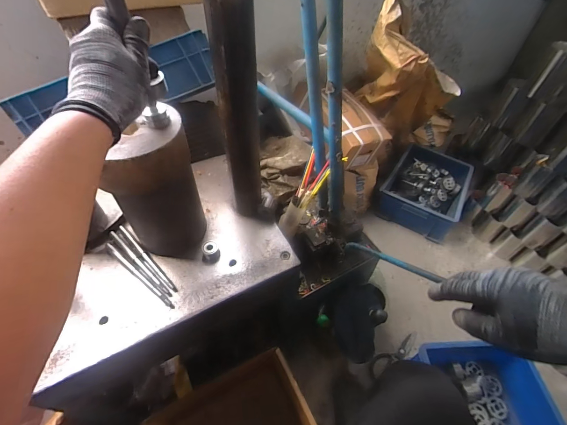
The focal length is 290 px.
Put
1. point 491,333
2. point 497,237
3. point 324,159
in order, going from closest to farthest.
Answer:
1. point 491,333
2. point 324,159
3. point 497,237

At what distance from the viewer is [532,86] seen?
0.926 m

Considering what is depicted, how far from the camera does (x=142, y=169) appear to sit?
0.412 m

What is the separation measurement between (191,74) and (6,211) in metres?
0.570

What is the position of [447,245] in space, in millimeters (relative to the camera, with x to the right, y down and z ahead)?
(649, 129, 1129)

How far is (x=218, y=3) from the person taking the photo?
1.148 feet

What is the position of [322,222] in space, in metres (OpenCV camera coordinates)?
(0.100, 0.023, 0.741)

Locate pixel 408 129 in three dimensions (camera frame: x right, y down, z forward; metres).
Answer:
(0.536, -0.359, 1.214)

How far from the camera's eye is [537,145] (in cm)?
98.9

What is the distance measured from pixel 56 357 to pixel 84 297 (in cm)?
9.3

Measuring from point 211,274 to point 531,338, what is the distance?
1.541 feet

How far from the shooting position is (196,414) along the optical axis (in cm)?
73.2

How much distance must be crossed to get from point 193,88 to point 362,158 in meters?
0.636

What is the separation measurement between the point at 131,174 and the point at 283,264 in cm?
30.8

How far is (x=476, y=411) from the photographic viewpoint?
77.0 cm

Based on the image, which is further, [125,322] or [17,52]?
[17,52]

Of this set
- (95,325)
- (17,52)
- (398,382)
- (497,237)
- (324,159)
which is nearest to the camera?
(398,382)

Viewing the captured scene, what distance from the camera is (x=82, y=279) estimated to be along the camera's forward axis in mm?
543

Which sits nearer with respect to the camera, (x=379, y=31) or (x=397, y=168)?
(x=379, y=31)

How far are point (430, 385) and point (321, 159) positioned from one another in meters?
0.443

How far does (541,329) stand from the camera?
25.8cm

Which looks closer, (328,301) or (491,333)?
(491,333)

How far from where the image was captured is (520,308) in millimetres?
273
